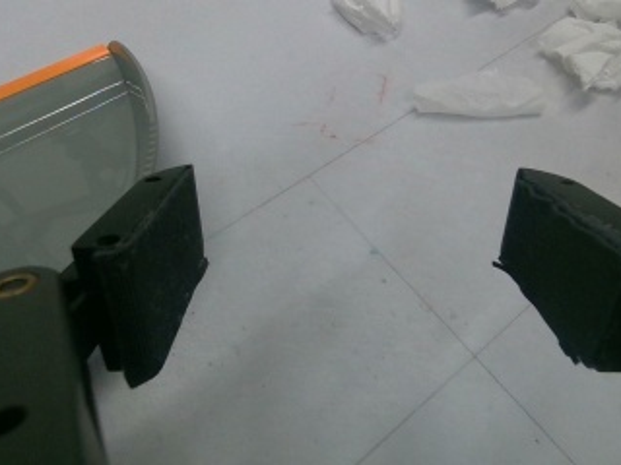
- Give the pixel coordinates of the dustpan. If it isn't there, say 'missing'.
= (22, 185)
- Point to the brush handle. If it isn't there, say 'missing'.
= missing
- Is pixel (319, 427) or is pixel (220, 190) the farther one from the camera?
= pixel (220, 190)
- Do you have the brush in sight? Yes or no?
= no
- Tell me the distance between the camera and pixel (200, 45). Report lengths in inches. Round it. Digits only.
= 9
